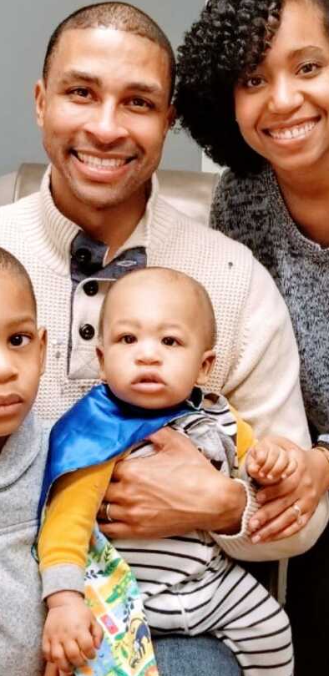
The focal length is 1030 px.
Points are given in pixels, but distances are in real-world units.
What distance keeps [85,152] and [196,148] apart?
1.27 m

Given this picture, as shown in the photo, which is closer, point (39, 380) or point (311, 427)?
point (39, 380)

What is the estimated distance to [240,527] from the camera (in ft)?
4.39

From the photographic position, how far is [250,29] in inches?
56.7

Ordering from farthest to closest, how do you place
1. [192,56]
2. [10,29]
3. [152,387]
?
1. [10,29]
2. [192,56]
3. [152,387]

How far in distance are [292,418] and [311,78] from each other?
483 mm

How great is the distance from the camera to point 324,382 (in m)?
1.63

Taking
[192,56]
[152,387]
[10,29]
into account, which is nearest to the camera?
[152,387]

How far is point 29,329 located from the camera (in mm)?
1200

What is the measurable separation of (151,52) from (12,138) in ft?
2.85

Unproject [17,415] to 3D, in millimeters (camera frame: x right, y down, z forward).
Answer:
(-169, 90, 1185)

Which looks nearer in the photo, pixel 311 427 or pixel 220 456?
pixel 220 456

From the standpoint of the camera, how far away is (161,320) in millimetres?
1271

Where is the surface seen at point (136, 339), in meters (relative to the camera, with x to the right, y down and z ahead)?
(-0.03, 0.00, 1.28)

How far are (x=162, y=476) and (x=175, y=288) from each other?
0.24 metres

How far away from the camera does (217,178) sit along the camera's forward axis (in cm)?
187

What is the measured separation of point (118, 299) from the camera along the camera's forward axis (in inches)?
50.9

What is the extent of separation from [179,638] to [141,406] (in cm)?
31

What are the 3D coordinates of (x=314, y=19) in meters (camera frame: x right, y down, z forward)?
(0.21, -0.45, 1.47)

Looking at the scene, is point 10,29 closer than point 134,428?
No

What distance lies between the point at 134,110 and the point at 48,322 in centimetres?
31

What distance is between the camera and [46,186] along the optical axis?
149cm

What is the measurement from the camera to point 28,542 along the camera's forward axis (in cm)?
121
